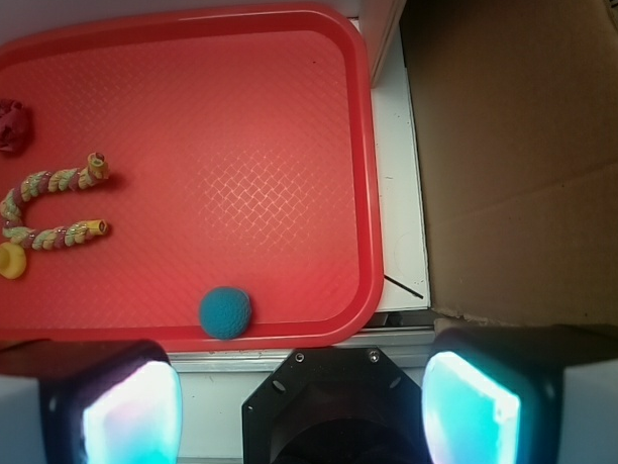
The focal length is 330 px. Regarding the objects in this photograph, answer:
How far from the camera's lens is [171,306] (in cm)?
28.1

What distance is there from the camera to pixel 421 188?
30.7cm

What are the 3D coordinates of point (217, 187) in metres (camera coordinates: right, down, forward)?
(-0.081, -0.040, 0.293)

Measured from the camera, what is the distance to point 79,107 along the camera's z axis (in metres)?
0.30

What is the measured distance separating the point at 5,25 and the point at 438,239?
0.47 meters

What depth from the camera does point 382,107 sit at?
31.5 centimetres

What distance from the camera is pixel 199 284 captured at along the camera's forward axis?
283mm

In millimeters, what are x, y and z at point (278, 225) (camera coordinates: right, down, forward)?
(-27, -5, 291)

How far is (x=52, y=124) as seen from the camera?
296 millimetres

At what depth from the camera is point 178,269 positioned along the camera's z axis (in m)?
0.28

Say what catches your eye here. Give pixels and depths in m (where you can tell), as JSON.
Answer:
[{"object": "duck", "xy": [5, 259], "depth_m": 0.262}, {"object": "rope", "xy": [54, 182]}, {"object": "cardboard wall", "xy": [518, 146]}]

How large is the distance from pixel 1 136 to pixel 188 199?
181mm

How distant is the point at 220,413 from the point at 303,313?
0.11 m

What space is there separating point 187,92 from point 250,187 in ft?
0.36

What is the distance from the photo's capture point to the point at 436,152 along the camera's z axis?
0.27 m
